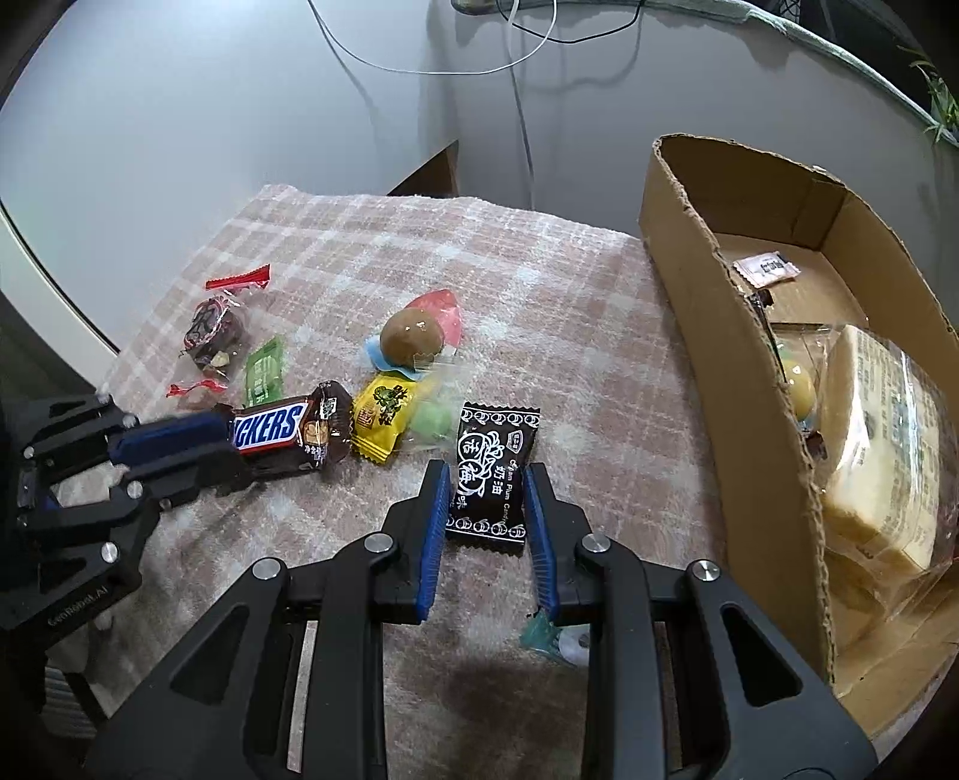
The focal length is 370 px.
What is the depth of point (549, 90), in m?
0.43
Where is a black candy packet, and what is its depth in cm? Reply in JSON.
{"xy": [494, 440], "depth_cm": 12.4}
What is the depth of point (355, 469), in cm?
13.6
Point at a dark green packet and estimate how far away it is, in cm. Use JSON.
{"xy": [264, 366], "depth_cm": 16.8}
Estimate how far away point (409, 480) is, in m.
0.13
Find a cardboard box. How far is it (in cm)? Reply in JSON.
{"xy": [717, 201], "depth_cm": 16.7}
